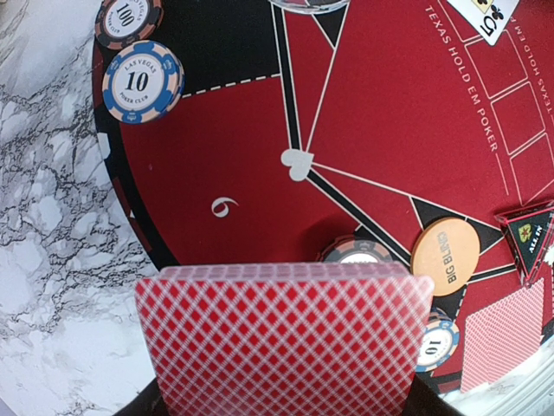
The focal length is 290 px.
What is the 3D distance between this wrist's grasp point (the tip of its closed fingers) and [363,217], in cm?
8.6

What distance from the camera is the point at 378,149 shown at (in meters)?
0.142

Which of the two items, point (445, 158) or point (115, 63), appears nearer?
point (115, 63)

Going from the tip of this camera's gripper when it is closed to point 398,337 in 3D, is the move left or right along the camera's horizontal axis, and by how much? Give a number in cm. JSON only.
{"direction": "right", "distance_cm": 2.4}

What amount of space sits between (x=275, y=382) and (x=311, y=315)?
0.020 m

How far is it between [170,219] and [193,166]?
3.1 cm

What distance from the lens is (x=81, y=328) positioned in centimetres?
16.4

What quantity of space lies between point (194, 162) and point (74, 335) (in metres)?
0.161

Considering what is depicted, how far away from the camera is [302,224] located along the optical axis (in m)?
0.149

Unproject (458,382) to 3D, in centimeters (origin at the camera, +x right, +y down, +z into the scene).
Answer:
(14.2, 13.6, 17.9)

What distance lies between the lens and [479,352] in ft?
0.567

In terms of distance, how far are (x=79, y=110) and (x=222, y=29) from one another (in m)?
0.094

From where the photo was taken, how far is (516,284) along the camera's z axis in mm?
162

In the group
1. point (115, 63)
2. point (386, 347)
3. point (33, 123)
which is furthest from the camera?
point (33, 123)

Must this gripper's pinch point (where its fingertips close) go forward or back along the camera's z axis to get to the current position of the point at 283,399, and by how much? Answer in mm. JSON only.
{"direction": "back", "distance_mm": 33}

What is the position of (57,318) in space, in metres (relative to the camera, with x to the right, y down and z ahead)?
(-0.167, 0.077, 0.163)

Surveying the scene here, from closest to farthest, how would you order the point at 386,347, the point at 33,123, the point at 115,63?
the point at 386,347 < the point at 115,63 < the point at 33,123

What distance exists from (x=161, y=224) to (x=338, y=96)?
11.3 centimetres

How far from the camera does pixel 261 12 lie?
0.411 ft

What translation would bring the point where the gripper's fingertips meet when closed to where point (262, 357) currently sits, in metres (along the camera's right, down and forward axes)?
(-0.005, -0.023, -0.036)

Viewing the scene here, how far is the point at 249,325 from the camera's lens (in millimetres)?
56

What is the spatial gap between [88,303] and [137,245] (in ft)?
0.208

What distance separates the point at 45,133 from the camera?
0.446ft

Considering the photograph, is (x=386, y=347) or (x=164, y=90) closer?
(x=386, y=347)

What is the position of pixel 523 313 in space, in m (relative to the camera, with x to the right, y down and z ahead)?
(0.190, 0.078, 0.168)

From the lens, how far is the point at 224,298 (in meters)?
0.055
